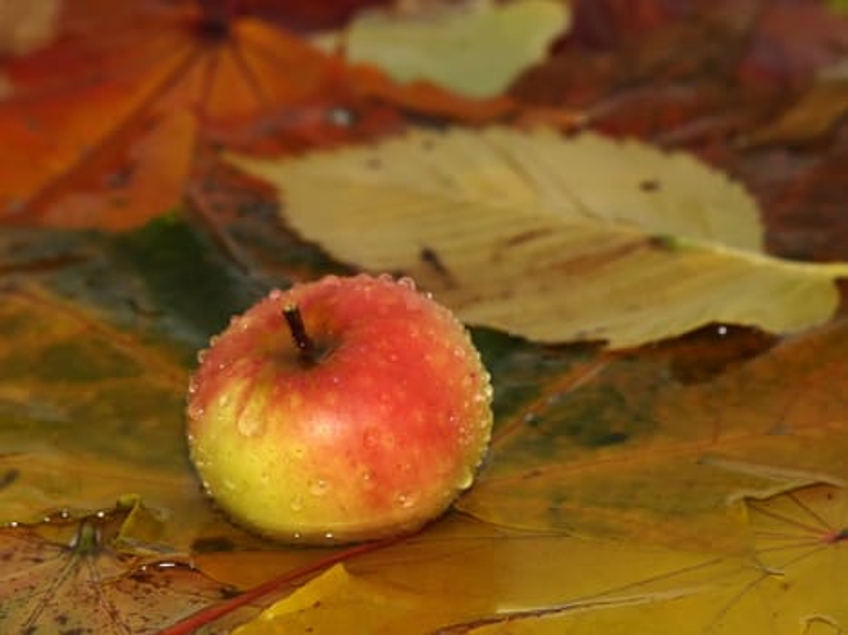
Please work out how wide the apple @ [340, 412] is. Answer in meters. 0.046 meters
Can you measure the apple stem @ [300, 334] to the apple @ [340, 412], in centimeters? 1.4 centimeters
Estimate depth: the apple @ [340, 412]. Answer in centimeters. 34.9 centimeters
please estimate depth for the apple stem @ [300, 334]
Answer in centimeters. 35.1 centimeters
